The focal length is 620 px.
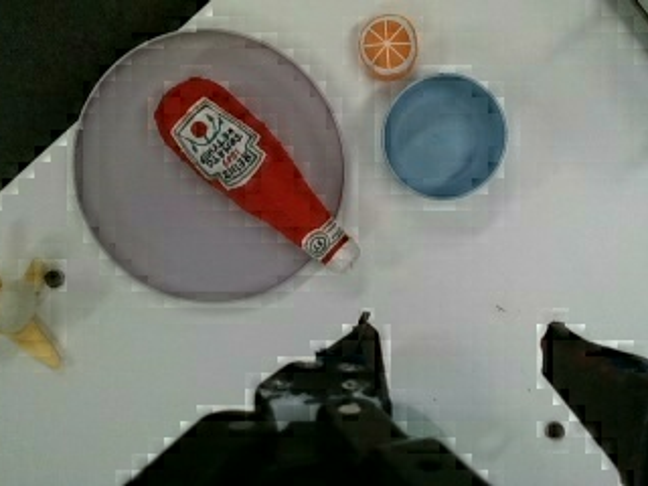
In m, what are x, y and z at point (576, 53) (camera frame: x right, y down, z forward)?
(0.240, -0.180, 0.587)

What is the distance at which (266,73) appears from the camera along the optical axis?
576mm

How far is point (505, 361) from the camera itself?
592 mm

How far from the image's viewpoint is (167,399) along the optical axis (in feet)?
1.957

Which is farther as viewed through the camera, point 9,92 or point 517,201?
point 9,92

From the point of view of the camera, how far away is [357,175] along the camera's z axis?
0.591 meters

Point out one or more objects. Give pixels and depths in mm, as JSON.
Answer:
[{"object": "ketchup", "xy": [250, 173], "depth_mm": 532}, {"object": "blue bowl", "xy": [446, 134], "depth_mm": 573}, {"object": "orange slice", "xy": [387, 47], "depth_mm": 565}, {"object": "pale lilac plate", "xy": [138, 233], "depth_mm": 589}]

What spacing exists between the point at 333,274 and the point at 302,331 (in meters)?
0.062

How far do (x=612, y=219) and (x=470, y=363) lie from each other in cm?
19.4

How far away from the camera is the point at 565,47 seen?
58.6cm

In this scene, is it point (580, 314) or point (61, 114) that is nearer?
point (580, 314)

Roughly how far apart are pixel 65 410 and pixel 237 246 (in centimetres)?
22.1

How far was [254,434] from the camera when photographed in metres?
0.101

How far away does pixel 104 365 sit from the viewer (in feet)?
1.952

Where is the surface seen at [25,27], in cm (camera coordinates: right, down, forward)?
(-58.8, -42.5, 124.8)

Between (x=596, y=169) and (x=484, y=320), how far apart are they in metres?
0.181

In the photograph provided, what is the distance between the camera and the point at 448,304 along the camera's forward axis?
593mm
